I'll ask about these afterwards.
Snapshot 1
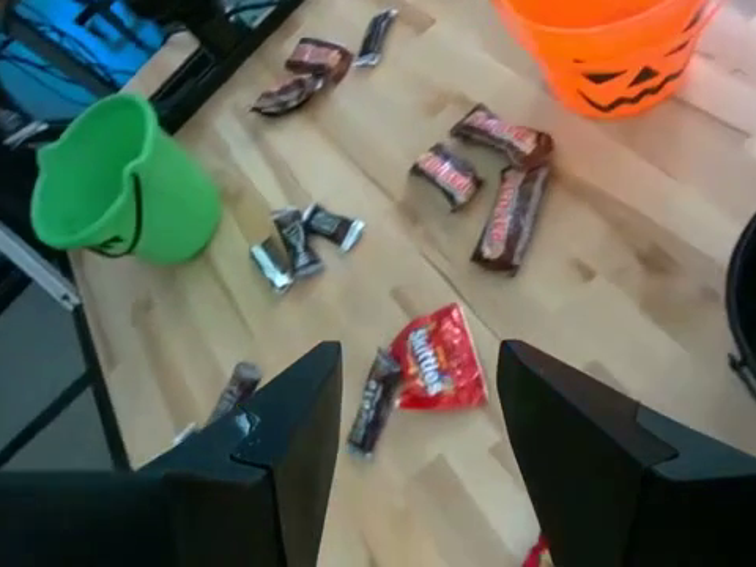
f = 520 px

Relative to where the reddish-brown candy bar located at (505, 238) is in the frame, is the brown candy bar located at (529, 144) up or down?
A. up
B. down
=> A
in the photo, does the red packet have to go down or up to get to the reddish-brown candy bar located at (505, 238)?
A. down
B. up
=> B
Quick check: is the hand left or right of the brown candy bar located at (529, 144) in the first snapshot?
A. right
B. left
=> B
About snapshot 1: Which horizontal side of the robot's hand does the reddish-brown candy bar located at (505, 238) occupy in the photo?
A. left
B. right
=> B
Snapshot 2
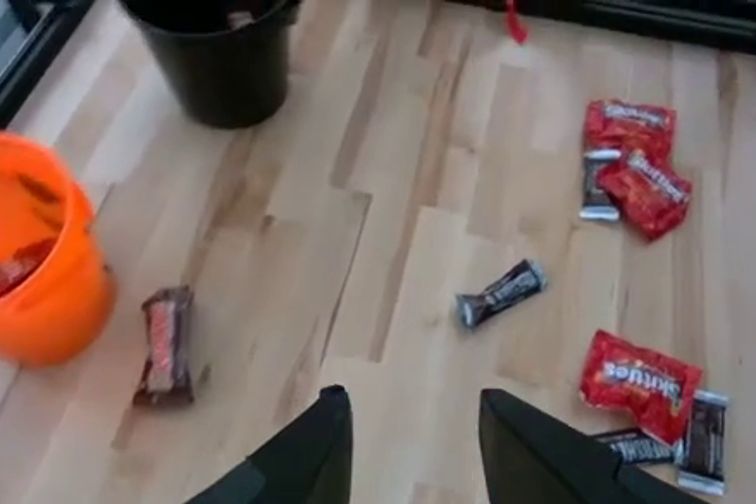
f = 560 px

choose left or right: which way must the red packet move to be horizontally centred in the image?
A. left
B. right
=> A
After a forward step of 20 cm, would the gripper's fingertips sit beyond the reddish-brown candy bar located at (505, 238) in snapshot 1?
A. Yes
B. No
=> B
